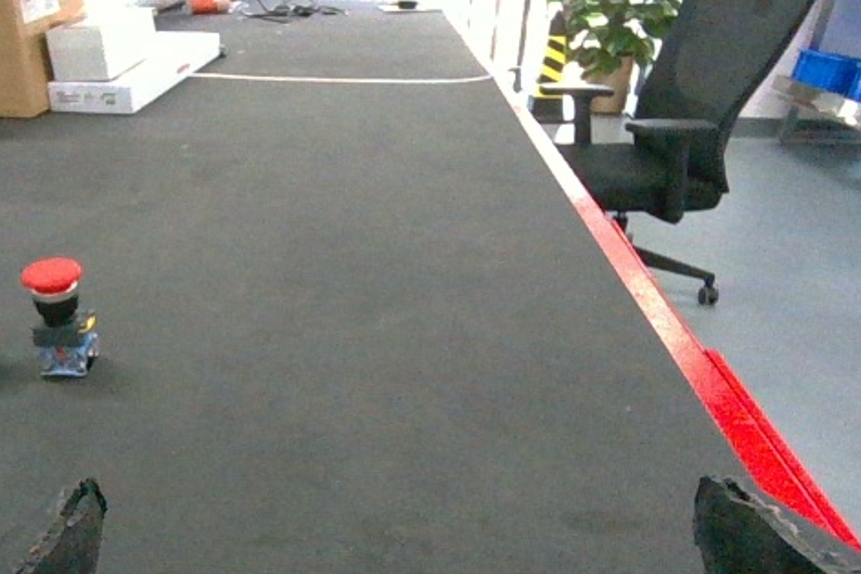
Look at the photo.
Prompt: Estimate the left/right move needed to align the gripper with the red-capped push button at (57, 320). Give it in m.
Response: I'd say 0.197 metres left.

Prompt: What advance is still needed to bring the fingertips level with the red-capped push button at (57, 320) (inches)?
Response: 14.0 inches from the fingertips.

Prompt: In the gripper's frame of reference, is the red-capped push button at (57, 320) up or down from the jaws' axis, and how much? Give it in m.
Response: Move 0.163 metres down.

